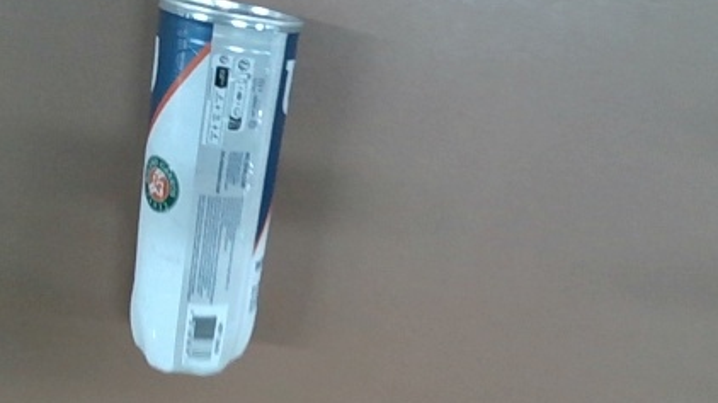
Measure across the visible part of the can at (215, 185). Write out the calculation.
Actual size ≈ 6.9 cm
Opposite edges: (143, 179), (272, 191)
Apparent size = √((272 - 143)² + (191 - 179)²) = 130 px
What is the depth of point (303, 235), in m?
0.43
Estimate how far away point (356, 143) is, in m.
0.41
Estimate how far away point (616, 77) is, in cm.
39.5
